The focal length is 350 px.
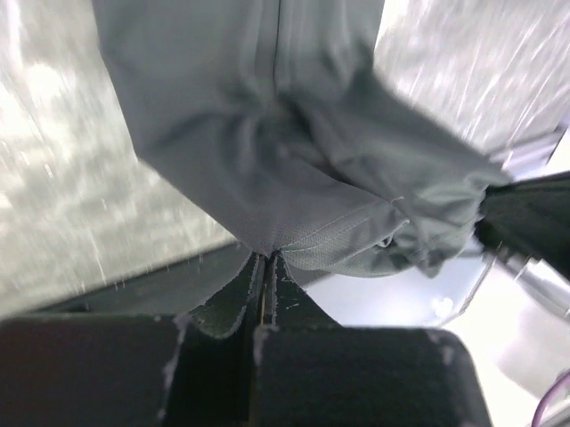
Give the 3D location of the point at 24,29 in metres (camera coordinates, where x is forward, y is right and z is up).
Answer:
(0.187, -0.141, 0.101)

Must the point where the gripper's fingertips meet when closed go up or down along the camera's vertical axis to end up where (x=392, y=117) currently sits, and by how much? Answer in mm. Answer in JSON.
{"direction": "up", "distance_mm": 89}

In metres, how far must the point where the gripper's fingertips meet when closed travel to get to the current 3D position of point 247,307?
0.064

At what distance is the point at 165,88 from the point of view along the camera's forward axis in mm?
237

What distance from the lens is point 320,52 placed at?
28.0 centimetres

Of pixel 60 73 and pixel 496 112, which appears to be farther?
pixel 496 112

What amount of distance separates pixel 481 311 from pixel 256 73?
3.277 feet

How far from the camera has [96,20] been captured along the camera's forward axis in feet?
0.651

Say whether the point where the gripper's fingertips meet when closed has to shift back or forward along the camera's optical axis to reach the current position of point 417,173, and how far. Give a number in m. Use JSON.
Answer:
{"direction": "forward", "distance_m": 0.084}

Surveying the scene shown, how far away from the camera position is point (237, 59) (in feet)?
0.821

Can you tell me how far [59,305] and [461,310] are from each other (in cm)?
100.8

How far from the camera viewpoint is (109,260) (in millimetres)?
297

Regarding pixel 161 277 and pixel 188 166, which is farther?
pixel 161 277

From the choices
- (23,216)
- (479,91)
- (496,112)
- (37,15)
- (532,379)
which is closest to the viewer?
(37,15)

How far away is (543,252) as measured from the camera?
0.210m

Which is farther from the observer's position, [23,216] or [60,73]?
[23,216]

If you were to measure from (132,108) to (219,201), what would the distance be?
9.6 centimetres

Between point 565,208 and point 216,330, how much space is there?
212 millimetres

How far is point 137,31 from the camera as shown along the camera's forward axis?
210 millimetres

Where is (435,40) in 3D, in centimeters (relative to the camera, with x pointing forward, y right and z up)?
(34.5, 15.1, 17.5)

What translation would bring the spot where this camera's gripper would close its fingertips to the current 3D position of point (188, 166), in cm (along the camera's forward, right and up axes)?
(7.7, -5.6, 4.9)

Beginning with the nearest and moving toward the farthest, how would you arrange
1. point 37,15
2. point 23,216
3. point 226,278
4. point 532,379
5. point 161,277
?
point 37,15, point 23,216, point 161,277, point 226,278, point 532,379

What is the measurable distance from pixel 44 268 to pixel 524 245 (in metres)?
0.345

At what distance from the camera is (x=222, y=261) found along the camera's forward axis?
36.5cm

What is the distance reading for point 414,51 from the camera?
0.339 metres

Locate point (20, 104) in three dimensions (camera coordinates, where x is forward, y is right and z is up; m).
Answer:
(0.205, -0.156, 0.066)

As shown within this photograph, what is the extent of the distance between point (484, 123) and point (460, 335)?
79.8 cm
